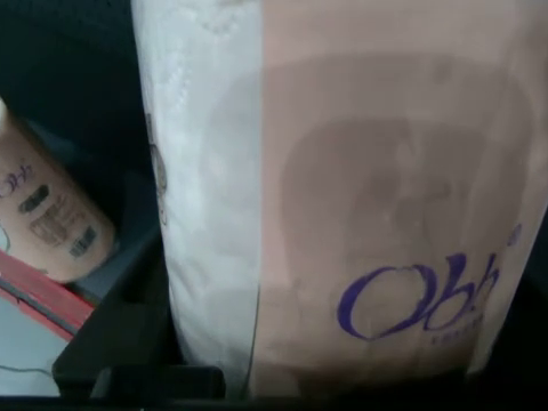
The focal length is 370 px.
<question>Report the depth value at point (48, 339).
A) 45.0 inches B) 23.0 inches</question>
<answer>A</answer>
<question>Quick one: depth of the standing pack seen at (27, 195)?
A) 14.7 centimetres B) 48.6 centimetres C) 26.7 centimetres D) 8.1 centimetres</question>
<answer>C</answer>
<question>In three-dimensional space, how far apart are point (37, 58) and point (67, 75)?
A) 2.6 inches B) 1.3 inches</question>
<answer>A</answer>
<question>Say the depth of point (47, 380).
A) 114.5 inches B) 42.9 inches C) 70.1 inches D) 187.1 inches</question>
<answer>B</answer>
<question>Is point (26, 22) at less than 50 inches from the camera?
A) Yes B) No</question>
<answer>A</answer>
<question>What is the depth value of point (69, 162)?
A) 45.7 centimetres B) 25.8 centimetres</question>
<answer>A</answer>
